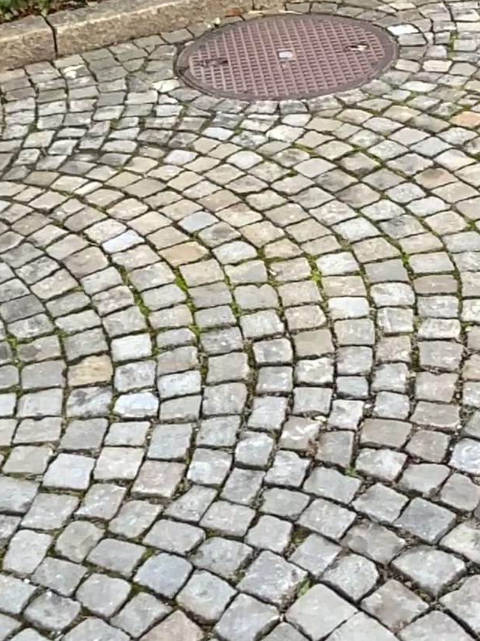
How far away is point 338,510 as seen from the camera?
233 centimetres

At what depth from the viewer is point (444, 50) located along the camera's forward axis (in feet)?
13.3

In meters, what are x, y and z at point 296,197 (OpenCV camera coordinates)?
(0.15, -0.33, 3.31)

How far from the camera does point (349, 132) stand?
11.8 ft

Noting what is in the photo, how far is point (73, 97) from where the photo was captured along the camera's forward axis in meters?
3.98

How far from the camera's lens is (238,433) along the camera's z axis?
253 centimetres

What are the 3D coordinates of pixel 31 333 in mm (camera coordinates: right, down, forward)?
(-485, 30, 2905)

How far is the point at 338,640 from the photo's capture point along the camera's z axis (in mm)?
2079

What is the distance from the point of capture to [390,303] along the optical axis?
9.39 ft

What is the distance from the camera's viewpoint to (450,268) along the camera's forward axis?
2973 millimetres

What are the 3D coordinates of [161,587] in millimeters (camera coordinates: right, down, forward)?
(-138, 461, 2216)

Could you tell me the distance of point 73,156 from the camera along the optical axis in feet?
11.9
